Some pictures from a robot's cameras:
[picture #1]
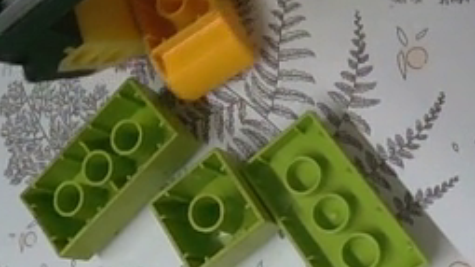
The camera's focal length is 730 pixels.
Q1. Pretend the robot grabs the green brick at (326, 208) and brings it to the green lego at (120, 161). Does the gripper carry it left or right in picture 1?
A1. left

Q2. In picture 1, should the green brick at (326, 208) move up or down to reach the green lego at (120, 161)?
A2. up

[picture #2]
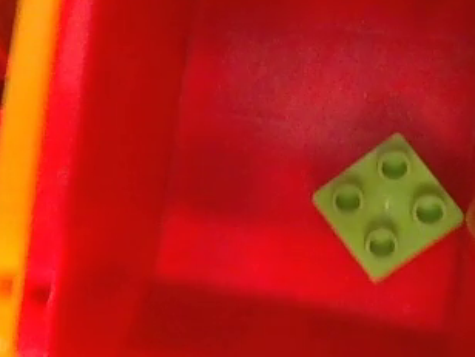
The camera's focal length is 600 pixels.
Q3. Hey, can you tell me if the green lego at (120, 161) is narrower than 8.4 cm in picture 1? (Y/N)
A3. Y

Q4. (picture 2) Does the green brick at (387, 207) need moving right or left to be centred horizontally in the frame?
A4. left

